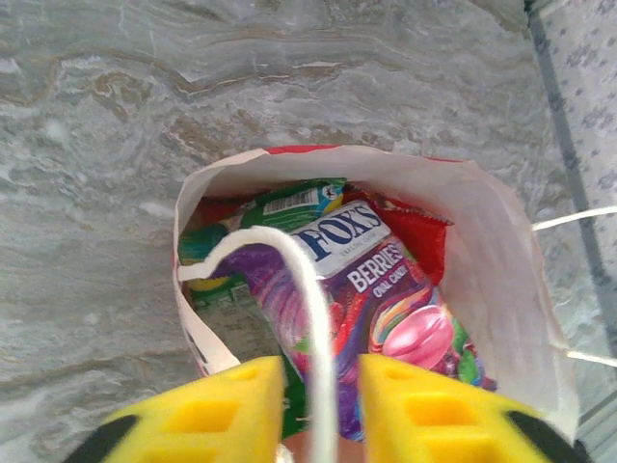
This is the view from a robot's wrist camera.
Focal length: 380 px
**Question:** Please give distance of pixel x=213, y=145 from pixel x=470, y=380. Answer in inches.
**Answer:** about 12.7 inches

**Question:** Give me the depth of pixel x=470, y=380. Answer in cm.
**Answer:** about 20.3 centimeters

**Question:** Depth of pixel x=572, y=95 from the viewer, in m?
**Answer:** about 0.701 meters

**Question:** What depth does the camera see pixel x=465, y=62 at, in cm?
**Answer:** about 58.2 centimeters

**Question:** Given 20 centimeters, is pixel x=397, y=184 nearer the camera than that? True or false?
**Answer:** false

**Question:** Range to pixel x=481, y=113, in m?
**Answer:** about 0.584 meters

